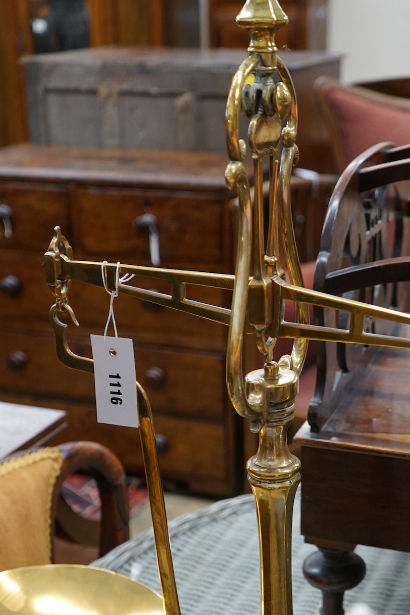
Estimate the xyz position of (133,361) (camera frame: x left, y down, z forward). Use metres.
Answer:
(0.06, 0.04, 0.77)

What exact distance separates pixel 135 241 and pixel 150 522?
28.1 inches

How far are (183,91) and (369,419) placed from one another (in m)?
1.78

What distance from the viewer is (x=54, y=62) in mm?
2861

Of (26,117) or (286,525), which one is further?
(26,117)

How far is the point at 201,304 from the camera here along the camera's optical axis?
76 centimetres

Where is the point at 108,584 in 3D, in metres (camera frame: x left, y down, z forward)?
(0.10, 0.30, 1.05)

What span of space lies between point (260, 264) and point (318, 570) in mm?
527

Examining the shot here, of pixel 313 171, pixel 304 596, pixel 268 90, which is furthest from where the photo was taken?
pixel 313 171

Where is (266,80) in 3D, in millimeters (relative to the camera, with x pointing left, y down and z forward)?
(-43, -154, 702)

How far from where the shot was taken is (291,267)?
2.51 ft

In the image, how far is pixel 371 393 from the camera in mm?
1208

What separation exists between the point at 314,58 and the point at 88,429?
4.03ft

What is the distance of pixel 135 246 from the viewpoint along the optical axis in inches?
96.7

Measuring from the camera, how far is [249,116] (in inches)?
28.2

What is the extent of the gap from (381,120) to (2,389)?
1224 millimetres

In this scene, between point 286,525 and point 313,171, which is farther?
point 313,171

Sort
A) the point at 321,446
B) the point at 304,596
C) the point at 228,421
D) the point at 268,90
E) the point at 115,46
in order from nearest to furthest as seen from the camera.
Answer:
the point at 268,90
the point at 321,446
the point at 304,596
the point at 228,421
the point at 115,46

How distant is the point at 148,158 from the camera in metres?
2.69

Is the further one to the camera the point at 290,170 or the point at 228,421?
the point at 228,421

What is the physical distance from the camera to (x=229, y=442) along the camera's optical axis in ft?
8.03

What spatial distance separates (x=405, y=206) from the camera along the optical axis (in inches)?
59.8

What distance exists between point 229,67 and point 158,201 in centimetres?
49
